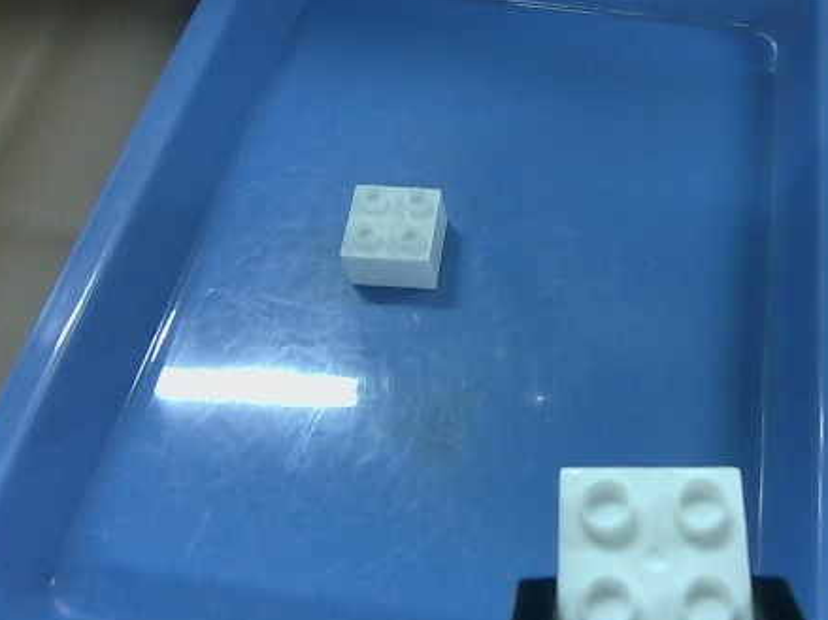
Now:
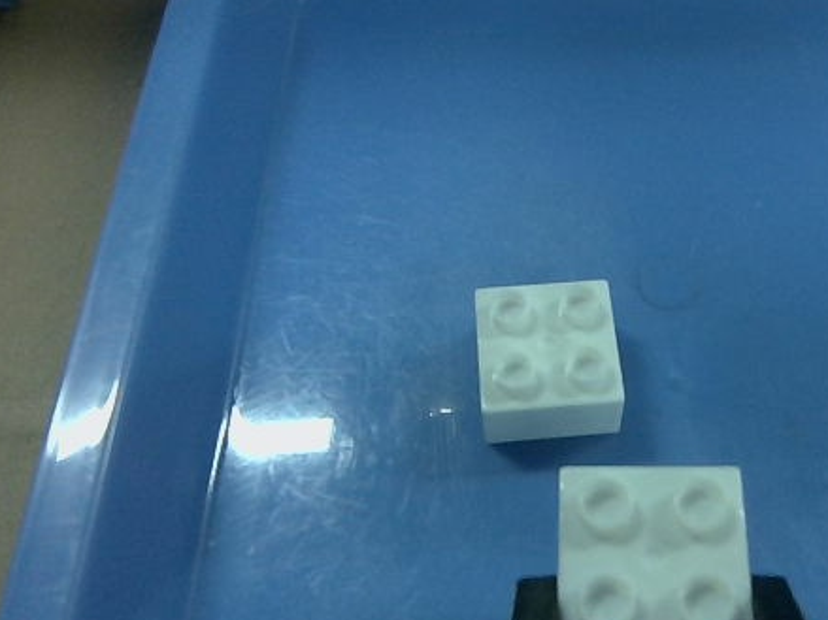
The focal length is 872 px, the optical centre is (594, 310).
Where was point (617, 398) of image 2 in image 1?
[424, 259]
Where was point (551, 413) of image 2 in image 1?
[383, 264]
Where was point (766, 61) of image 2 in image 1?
[617, 68]
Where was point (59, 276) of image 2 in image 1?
[115, 151]
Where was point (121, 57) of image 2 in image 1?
[182, 19]
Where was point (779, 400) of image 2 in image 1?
[547, 286]
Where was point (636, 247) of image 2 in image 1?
[484, 180]
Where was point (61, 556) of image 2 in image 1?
[75, 290]
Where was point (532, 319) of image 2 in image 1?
[386, 206]
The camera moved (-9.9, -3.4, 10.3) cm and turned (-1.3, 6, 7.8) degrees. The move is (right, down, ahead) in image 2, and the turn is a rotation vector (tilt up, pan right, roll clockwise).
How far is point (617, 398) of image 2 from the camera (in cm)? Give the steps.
Same point in image 1: (424, 259)
Lens distortion: small
With the camera's turn undone = (424, 259) rotated by (1.3, -6, -7.8) degrees = (320, 268)
Parallax in x = 320 − 617 = -297 px
Pixels from centre = 320 − 594 = -274 px
Depth = (focal length × move right − pixels from centre × move ahead) / parallax = (872 × (-9.9) − (-274) × 10.3) / (-297) = (-8632.8 − (-2822.2)) / (-297) = -5810.6 / (-297) = 19.6 cm
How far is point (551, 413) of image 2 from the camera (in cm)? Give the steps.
Same point in image 1: (383, 264)
Lens distortion: small
With the camera's turn undone = (383, 264) rotated by (1.3, -6, -7.8) degrees = (278, 279)
Parallax in x = 278 − 551 = -273 px
Pixels from centre = 278 − 594 = -316 px
Depth = (focal length × move right − pixels from centre × move ahead) / parallax = (872 × (-9.9) − (-316) × 10.3) / (-273) = (-8632.8 − (-3254.8)) / (-273) = -5378 / (-273) = 19.7 cm
